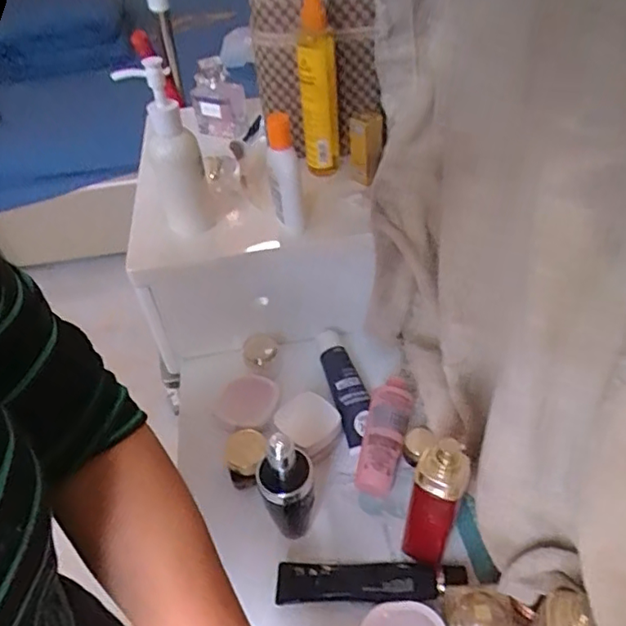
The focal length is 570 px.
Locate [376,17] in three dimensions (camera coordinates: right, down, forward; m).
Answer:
(0.066, -0.308, 0.593)

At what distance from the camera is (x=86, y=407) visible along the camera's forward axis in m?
0.358

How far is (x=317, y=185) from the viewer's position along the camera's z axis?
26.61 inches

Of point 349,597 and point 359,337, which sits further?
point 359,337

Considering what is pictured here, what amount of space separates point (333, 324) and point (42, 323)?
0.429 m

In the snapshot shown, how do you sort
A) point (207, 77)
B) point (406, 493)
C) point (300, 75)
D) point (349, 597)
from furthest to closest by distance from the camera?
1. point (207, 77)
2. point (300, 75)
3. point (406, 493)
4. point (349, 597)

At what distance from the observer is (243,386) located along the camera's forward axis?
633 mm

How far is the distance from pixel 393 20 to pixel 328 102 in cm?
10.4

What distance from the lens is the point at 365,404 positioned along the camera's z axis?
1.985 feet

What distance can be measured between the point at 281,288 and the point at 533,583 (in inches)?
17.11

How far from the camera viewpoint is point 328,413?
1.885ft

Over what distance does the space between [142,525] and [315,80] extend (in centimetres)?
47.0

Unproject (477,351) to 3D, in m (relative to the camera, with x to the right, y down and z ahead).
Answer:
(0.152, 0.036, 0.526)

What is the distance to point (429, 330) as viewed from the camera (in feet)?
2.084

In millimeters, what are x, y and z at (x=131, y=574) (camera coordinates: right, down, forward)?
(-106, 152, 331)

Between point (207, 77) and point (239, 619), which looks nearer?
point (239, 619)

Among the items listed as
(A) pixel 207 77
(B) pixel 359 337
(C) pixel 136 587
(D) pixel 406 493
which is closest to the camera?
(C) pixel 136 587

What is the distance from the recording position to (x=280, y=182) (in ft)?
1.891

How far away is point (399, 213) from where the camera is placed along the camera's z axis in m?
0.583

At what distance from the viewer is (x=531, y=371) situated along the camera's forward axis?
0.373 meters

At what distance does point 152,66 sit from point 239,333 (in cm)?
28.7

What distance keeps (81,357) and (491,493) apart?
0.321 m
